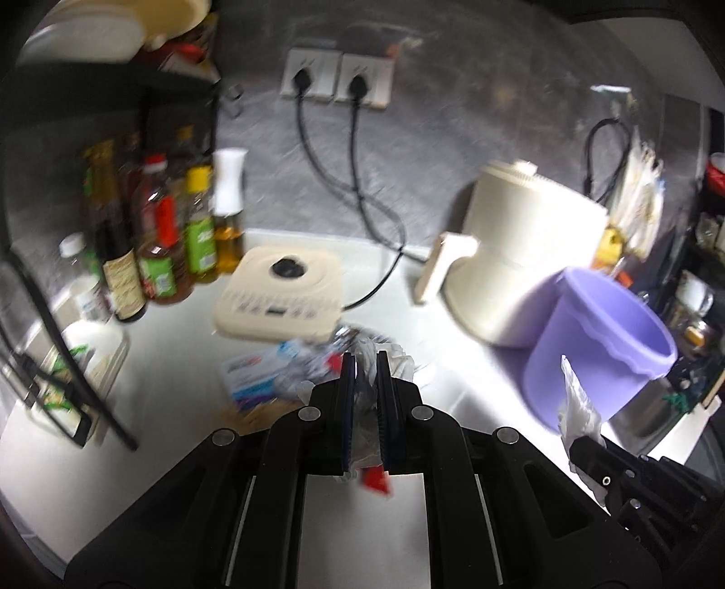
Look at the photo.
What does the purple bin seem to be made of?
It seems to be made of plastic.
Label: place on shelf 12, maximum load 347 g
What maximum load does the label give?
The label gives a maximum load of 347 g.
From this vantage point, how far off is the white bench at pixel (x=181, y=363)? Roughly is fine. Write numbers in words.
Two hundred seventy-five millimetres.
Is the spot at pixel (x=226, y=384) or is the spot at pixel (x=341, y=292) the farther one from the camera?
The spot at pixel (x=341, y=292).
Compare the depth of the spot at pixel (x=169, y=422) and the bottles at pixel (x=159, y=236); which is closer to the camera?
The spot at pixel (x=169, y=422).
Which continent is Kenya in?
Kenya is in Africa.
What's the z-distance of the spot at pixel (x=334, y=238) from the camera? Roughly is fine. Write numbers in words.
Five hundred twenty millimetres.
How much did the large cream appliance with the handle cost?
The photo can't show what that appliance cost.
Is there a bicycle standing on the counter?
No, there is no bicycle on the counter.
